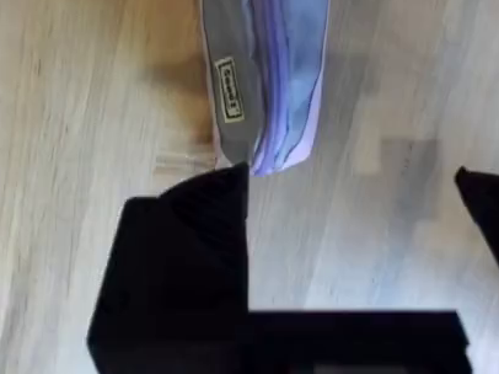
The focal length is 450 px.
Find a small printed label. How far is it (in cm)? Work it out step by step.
Location: (225, 65)
Opposite edges: (224, 57), (234, 120)
Size in the image = sqrt((234 - 224)**2 + (120 - 57)**2) = 64 px
Physical size ~ 3.8 cm
Depth = focal length * physical size / size in the image = 450 * 3.8 / 64 = 26.7 cm
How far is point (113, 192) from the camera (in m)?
0.349
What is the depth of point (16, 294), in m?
0.357
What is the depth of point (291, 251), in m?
0.348
